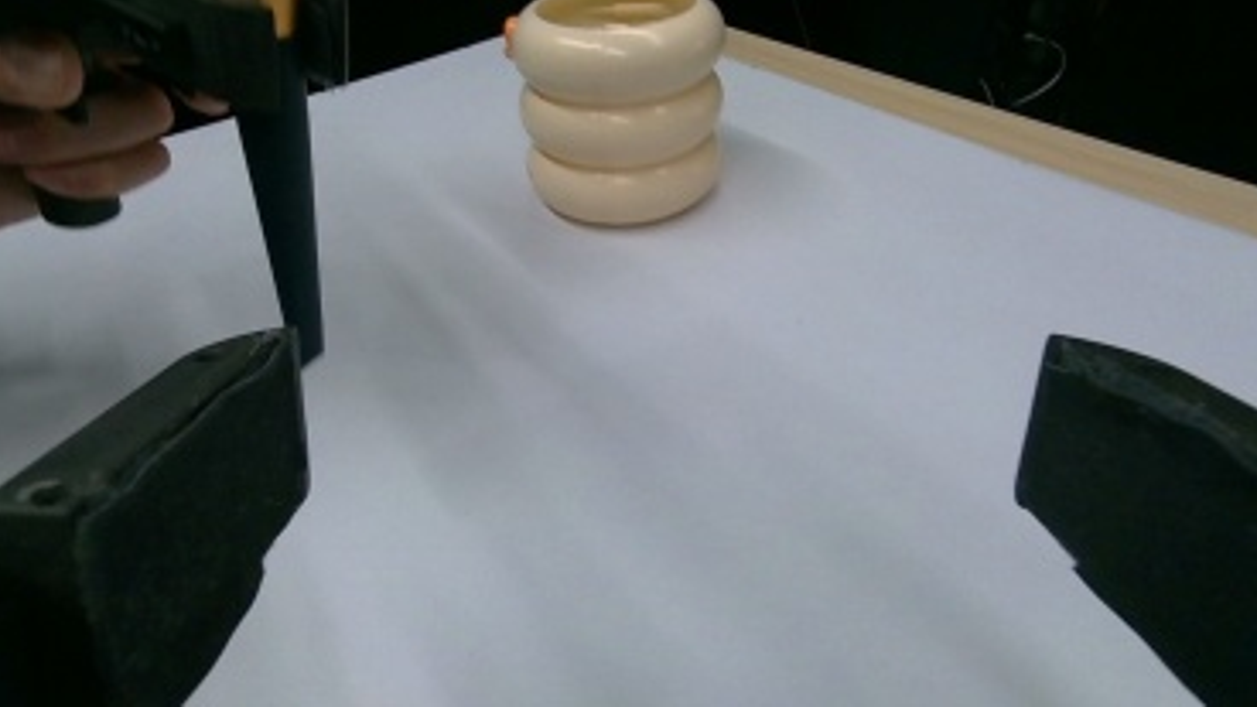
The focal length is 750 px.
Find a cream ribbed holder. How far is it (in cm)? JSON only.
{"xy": [616, 39], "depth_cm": 31.7}
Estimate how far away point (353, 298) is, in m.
0.350
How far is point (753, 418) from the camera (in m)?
0.272
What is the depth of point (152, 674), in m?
0.057
